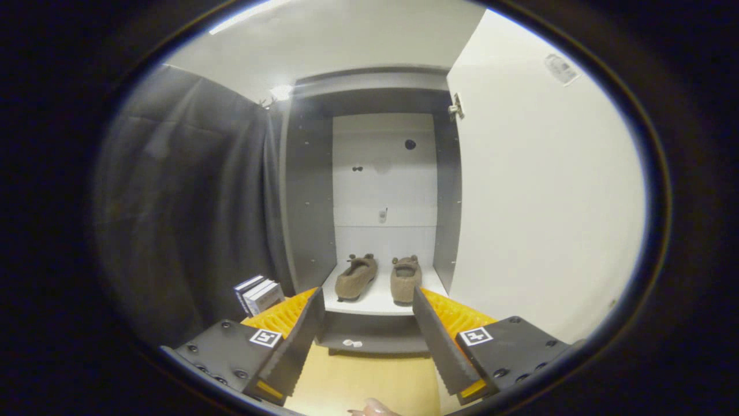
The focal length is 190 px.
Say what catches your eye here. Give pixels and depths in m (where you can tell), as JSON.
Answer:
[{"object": "white bottom shelf", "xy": [375, 300], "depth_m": 0.409}, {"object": "dark curtain", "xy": [190, 202]}, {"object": "shoe cabinet", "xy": [309, 196], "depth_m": 0.436}]

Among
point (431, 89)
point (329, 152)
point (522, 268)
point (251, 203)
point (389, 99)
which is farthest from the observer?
point (251, 203)

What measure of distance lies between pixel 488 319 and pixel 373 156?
0.59 m

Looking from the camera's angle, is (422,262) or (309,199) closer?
(309,199)

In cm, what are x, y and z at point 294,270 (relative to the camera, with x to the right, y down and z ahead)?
(-16.7, 13.1, 35.4)

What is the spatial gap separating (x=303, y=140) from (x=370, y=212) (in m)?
0.34

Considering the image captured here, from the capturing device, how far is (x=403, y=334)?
0.47m

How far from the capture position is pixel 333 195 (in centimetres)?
61.6

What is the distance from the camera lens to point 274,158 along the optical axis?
0.85m

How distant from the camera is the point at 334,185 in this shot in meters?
0.61

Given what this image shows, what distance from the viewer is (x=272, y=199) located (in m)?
0.87

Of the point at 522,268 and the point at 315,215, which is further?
the point at 315,215

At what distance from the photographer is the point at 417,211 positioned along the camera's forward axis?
59.6 centimetres

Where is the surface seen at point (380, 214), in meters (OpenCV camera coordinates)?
(0.021, -0.003, 0.613)

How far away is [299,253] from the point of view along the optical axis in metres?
0.38

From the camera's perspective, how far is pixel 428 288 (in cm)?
45.5

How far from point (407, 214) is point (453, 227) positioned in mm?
210

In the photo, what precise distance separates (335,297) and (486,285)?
0.34 m
